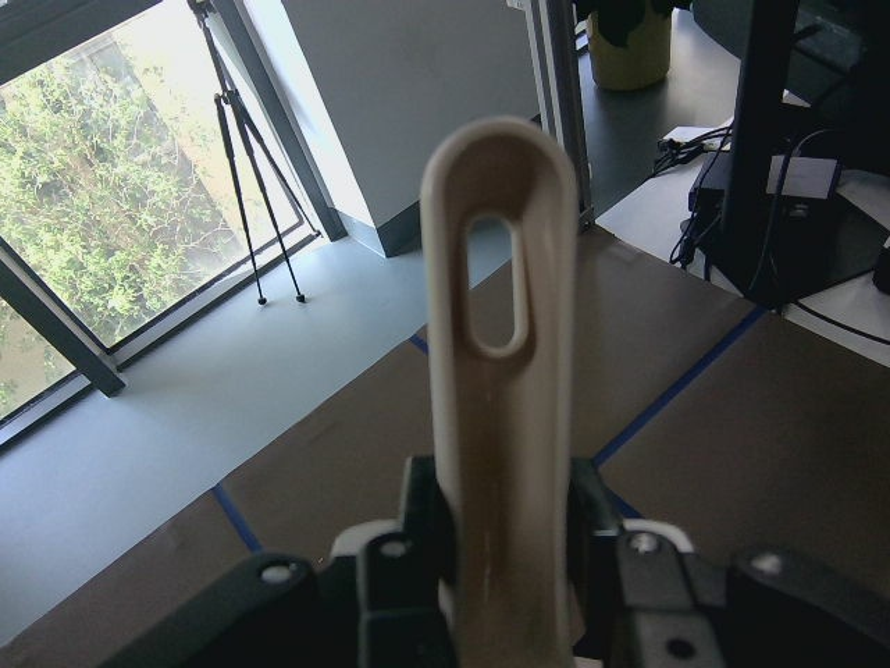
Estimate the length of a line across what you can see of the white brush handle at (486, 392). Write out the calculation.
True size ≈ 3.0 cm
Opposite edges: (431, 392), (569, 392)
Size in the image = 569 − 431 = 138 px
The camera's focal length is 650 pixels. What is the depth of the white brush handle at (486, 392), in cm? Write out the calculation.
Depth = focal length × true size ÷ size in the image = 650 × 3.0 ÷ 138 = 14.1 cm
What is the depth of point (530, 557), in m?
0.155
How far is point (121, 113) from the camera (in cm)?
180.6
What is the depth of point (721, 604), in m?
0.089
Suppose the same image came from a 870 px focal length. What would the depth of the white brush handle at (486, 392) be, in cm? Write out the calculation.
Depth = focal length × true size ÷ size in the image = 870 × 3.0 ÷ 138 = 18.9 cm
